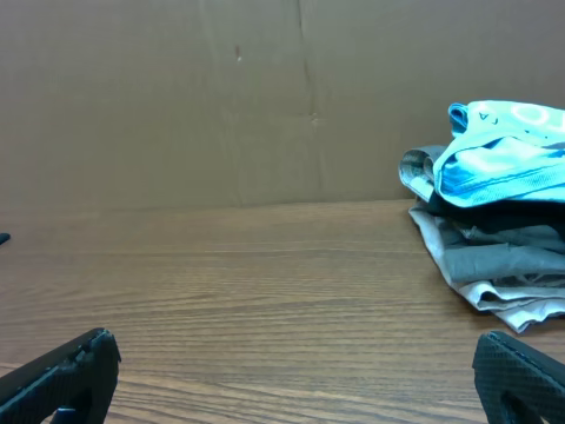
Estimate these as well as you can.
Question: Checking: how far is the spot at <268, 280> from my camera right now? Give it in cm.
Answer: about 46.0 centimeters

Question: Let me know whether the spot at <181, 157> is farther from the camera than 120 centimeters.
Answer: no

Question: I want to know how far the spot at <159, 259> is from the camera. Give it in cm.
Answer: about 54.8 centimeters

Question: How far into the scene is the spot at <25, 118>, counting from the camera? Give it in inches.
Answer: about 27.9 inches

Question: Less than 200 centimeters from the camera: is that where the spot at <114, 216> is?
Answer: yes

